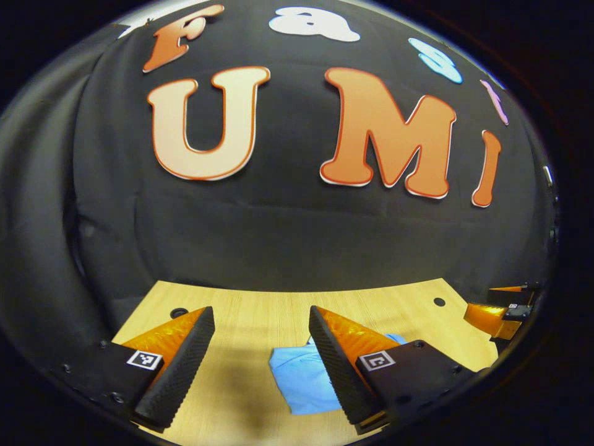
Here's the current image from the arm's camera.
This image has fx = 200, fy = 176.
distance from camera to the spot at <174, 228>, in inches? ~16.4 inches
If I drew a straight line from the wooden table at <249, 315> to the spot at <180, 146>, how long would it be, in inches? ~20.6 inches
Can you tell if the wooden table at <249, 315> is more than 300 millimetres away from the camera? Yep
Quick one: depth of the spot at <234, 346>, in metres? ~0.377 metres
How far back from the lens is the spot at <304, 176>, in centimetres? ~37.6 centimetres
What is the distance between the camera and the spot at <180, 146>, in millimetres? ~329 millimetres
